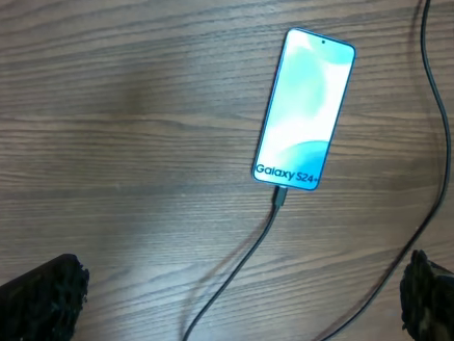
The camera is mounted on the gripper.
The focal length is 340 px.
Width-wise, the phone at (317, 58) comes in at 75 millimeters.
